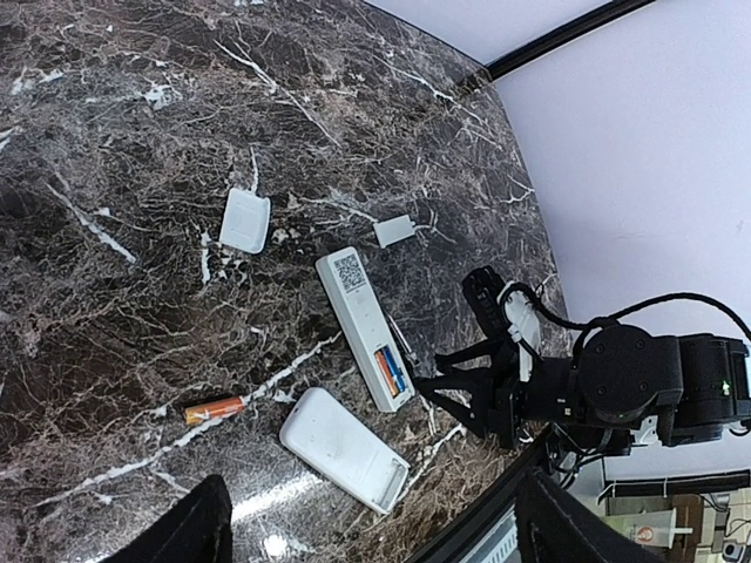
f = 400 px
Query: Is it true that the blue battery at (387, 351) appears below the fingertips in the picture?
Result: no
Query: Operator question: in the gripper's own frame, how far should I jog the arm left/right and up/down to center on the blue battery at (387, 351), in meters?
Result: 0.016 right; 0.112 down
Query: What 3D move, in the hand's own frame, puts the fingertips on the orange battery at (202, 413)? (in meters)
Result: 0.111 left; 0.090 down; 0.123 forward
